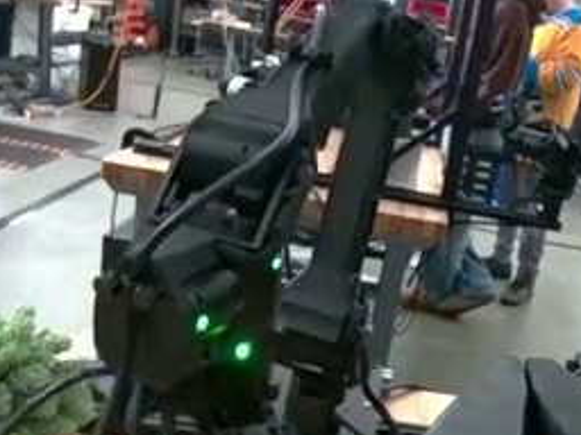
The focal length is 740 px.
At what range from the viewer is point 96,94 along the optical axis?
5.561 m

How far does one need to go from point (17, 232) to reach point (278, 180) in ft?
10.637

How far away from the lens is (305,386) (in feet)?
2.248

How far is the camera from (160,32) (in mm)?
5558

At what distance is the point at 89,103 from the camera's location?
5.685m

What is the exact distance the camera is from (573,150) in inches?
63.90

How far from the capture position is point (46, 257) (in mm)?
3269

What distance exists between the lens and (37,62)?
561.9cm

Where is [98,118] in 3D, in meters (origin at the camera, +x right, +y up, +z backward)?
(-1.277, 0.675, -5.629)

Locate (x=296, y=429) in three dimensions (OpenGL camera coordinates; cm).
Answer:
(0.7, -19.5, -68.3)

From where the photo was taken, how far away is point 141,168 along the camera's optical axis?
1.737m

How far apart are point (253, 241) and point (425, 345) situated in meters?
2.488

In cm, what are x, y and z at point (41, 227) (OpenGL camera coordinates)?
(-105.1, -5.4, -356.9)

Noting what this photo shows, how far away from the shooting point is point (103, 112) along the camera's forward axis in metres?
5.679
